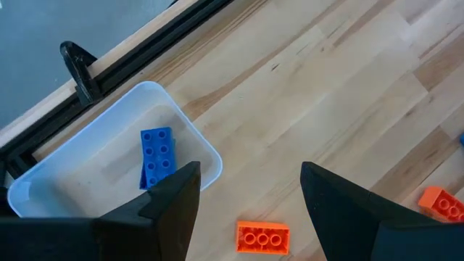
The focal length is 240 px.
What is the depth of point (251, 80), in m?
0.312
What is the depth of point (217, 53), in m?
0.311
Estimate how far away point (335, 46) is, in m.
0.325
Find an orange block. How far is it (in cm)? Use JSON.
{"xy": [263, 236], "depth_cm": 29.0}
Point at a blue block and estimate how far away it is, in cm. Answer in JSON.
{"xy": [158, 142], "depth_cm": 25.7}
